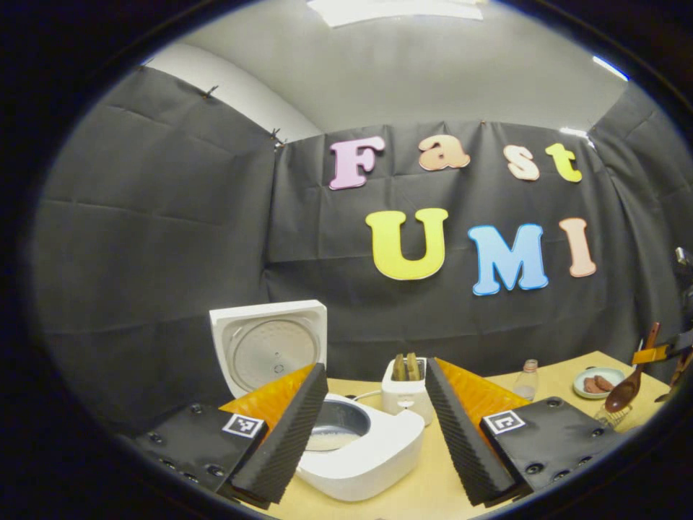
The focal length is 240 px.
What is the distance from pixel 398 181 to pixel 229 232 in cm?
86.9

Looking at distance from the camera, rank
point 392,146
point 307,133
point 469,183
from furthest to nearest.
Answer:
point 307,133
point 392,146
point 469,183

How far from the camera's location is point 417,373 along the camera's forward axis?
1.875 feet

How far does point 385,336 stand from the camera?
0.961 meters

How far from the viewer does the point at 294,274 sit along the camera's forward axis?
1145 millimetres

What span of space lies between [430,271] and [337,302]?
0.450 meters

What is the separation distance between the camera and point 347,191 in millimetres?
1147

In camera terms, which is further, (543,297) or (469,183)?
(469,183)

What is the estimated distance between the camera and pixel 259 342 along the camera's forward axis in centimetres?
42.8

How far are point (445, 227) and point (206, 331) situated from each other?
1.154 metres

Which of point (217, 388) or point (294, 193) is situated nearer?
point (217, 388)

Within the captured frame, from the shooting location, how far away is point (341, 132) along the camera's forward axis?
4.126 feet

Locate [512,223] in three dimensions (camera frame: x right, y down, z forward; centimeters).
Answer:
(75.1, -19.5, 84.1)

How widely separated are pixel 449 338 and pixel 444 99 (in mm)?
2849

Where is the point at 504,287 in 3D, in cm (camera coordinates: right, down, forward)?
(67.8, 13.4, 82.4)

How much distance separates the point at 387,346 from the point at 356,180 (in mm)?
939

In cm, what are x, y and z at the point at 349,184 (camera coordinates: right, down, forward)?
(0.6, -45.2, 116.0)

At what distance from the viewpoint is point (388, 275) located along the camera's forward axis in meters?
0.989

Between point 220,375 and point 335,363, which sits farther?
point 335,363

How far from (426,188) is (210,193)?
1.019 metres

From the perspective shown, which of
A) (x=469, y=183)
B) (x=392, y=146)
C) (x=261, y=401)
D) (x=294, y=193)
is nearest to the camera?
(x=261, y=401)

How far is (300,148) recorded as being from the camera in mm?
1332

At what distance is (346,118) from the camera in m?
2.727
